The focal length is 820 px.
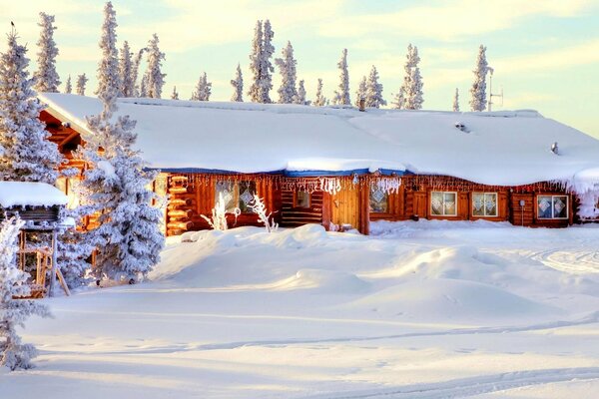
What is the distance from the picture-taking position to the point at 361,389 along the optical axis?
8102 millimetres

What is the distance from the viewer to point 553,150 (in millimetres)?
36938

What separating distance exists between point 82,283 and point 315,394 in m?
13.0

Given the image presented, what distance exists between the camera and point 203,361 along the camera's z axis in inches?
387

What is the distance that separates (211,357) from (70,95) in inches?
1031

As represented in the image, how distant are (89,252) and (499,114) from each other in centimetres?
2925

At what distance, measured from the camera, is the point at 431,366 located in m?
9.20

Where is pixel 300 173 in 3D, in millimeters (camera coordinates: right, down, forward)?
(54, -955, 29578)

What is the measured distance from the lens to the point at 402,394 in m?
7.88

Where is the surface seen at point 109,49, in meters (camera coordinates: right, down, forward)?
(-13.55, -10.70, 58.34)

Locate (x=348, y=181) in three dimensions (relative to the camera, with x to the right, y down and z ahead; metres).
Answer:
(1.77, -0.66, 29.39)

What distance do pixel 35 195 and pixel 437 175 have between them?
60.0 ft

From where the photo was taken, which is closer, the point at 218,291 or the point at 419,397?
the point at 419,397

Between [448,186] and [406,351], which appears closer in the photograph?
[406,351]

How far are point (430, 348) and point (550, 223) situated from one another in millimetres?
25879

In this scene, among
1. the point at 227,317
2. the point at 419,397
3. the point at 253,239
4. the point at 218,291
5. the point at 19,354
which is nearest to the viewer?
the point at 419,397

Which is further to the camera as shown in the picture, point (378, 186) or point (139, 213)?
point (378, 186)

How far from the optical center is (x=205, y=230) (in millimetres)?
27312

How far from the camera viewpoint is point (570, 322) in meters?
13.1

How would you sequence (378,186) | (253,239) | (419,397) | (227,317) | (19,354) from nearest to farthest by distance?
(419,397)
(19,354)
(227,317)
(253,239)
(378,186)

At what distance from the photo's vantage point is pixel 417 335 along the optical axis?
1194 cm

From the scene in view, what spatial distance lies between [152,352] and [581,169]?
27169 mm

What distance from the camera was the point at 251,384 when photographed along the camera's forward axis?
334 inches
